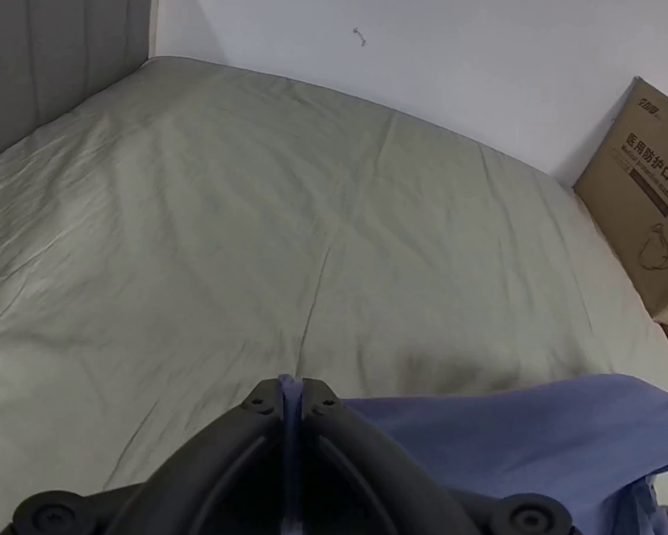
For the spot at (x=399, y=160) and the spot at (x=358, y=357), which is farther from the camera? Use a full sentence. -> Out of the spot at (x=399, y=160) and the spot at (x=358, y=357), the one further from the camera is the spot at (x=399, y=160).
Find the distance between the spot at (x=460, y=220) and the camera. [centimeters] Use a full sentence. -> In camera coordinates, the spot at (x=460, y=220) has a depth of 57.9 cm.
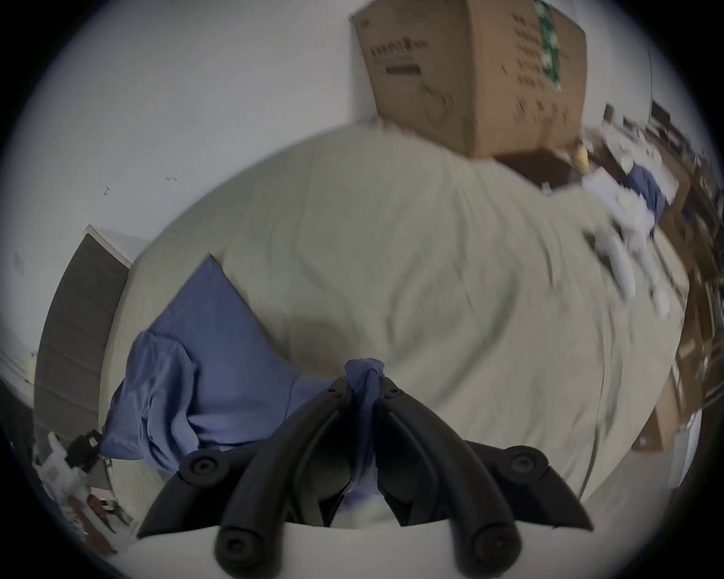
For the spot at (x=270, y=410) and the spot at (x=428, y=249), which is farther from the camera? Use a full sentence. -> Out of the spot at (x=270, y=410) and the spot at (x=428, y=249), the one further from the camera is the spot at (x=428, y=249).
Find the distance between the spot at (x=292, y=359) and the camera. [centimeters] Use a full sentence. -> In camera coordinates, the spot at (x=292, y=359) has a depth of 23.8 cm.
